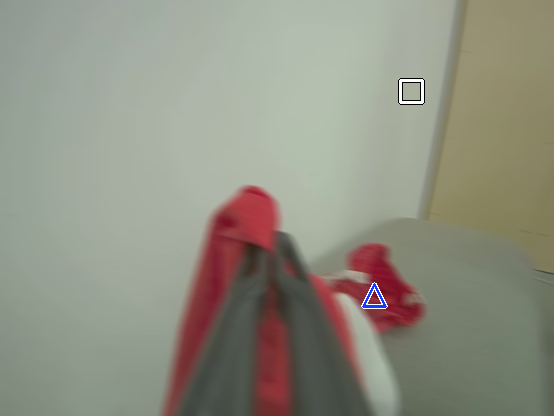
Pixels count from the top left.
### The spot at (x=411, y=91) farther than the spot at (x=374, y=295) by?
Around 692 millimeters deeper.

